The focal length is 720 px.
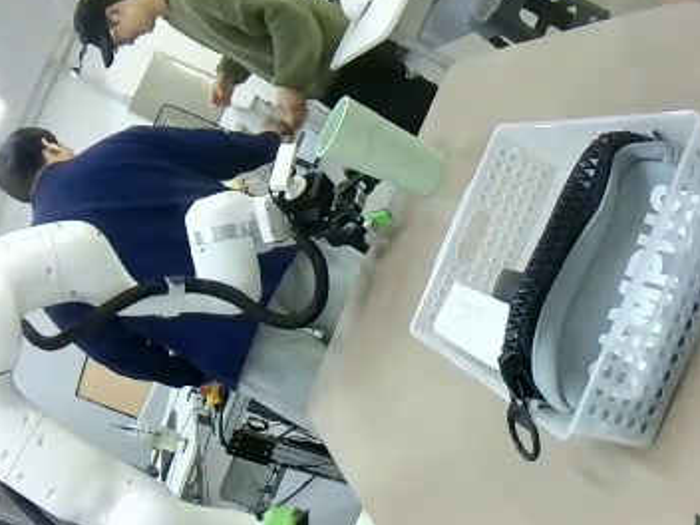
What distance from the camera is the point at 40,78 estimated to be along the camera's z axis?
4.657 m

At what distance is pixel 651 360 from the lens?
414 millimetres

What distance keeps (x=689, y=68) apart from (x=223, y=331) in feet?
3.313

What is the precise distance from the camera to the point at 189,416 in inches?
101.30

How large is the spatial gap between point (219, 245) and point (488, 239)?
525mm

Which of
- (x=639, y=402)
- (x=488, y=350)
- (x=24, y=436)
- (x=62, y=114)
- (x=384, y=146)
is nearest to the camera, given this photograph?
(x=639, y=402)

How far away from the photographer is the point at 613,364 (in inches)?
15.82

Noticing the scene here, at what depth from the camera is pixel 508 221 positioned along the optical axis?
0.664m

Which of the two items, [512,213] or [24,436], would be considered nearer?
[512,213]

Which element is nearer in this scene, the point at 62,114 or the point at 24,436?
the point at 24,436

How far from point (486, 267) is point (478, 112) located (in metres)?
0.321

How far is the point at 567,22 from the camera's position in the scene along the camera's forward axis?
2239 mm

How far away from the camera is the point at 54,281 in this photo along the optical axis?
3.012ft

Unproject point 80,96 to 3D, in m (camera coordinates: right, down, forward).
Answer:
(-1.971, -1.202, 4.900)

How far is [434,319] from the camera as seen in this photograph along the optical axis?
2.164 ft

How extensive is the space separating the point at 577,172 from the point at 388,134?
500mm

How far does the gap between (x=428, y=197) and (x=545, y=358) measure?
0.557 metres

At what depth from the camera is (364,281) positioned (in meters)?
1.073

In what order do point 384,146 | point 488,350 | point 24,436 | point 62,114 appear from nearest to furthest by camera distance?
point 488,350 < point 24,436 < point 384,146 < point 62,114

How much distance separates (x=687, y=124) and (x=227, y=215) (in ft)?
2.537

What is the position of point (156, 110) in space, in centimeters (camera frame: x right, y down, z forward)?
(-142.5, -110.3, 505.2)

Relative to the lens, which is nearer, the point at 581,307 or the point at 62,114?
the point at 581,307

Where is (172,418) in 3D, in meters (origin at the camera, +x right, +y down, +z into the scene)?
(-0.728, 0.615, 2.802)
